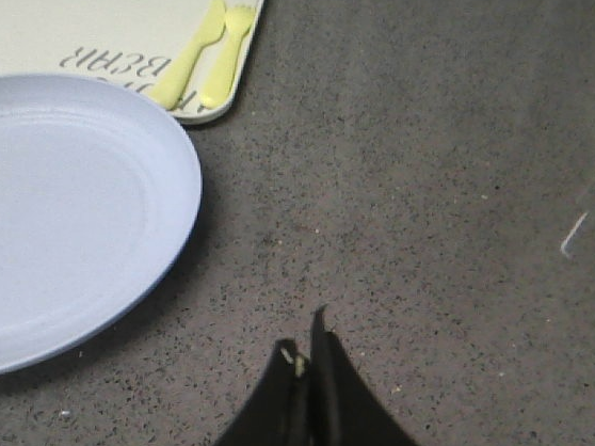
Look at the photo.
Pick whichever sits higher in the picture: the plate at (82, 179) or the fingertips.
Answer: the plate at (82, 179)
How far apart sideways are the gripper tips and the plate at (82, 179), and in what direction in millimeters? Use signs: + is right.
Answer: -145
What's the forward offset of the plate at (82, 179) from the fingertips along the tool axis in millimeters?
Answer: 236
